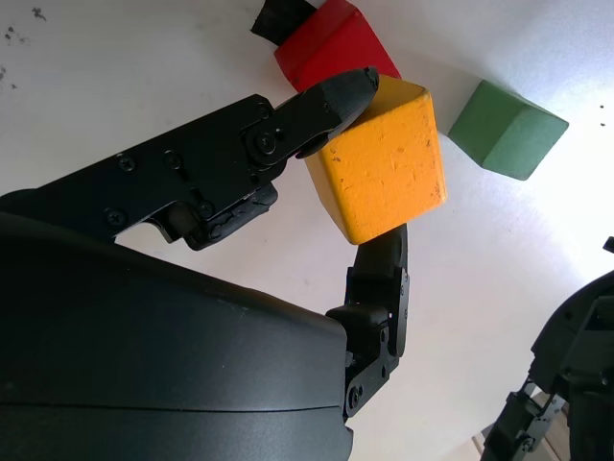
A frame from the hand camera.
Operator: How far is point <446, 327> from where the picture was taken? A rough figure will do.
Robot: 18 inches
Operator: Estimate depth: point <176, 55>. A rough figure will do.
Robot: 8 inches
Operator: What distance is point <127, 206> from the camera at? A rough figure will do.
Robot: 3 inches
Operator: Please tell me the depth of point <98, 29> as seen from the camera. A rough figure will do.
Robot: 8 inches
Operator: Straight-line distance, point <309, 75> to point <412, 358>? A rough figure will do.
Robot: 15 inches
